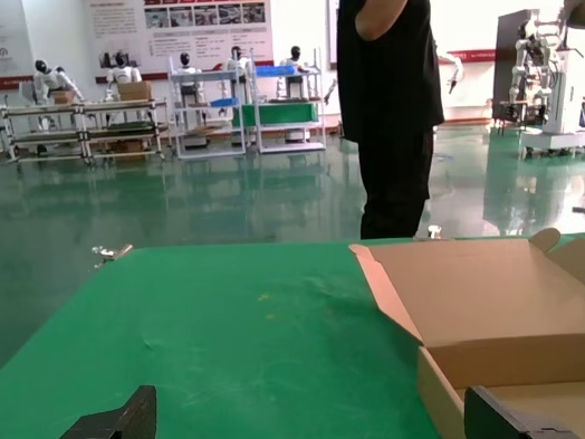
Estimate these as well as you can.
In this photo, of pixel (402,280) and pixel (299,59), the more distant one is pixel (299,59).
Looking at pixel (121,379) and pixel (40,166), what sits nearer the lens is pixel (121,379).
The real-world distance between pixel (402,280) and pixel (223,144) is approximately 17.0 ft.
Pixel (121,379) and pixel (13,12) sit about 20.8 ft from each other.
The camera is separated from pixel (223,144) by 18.1 ft.
In camera coordinates, pixel (500,91) has a depth of 18.8 ft.
